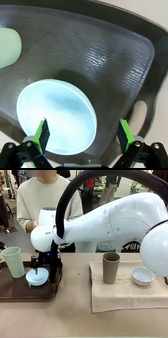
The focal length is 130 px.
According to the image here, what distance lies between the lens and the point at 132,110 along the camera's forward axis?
182mm

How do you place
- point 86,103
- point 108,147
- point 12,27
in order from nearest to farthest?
point 86,103 → point 12,27 → point 108,147

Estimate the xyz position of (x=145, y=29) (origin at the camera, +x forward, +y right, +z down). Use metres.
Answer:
(0.137, 0.077, -0.068)

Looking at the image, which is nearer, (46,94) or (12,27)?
(46,94)

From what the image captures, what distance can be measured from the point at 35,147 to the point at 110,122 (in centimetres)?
13.7

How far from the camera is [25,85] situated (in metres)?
0.210

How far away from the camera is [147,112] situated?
0.508ft

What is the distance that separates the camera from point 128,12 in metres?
0.125

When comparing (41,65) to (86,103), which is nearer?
(86,103)

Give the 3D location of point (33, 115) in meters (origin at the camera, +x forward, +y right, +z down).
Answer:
(0.160, -0.069, 0.042)

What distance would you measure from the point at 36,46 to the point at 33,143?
0.146 metres

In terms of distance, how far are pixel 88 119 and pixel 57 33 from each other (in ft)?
0.417

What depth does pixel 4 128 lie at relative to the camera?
242 millimetres

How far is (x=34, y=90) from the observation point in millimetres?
146

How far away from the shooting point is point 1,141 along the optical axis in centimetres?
30.3

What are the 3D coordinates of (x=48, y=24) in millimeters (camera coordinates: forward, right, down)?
(171, -53, -89)

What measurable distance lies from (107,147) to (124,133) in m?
0.127

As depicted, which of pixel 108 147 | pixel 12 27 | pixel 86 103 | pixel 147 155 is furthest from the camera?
pixel 108 147

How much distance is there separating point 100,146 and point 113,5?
22.6 cm

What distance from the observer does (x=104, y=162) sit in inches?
8.36

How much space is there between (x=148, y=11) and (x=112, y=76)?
11.0 cm

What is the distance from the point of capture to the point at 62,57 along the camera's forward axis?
7.15 inches

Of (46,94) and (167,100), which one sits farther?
(167,100)
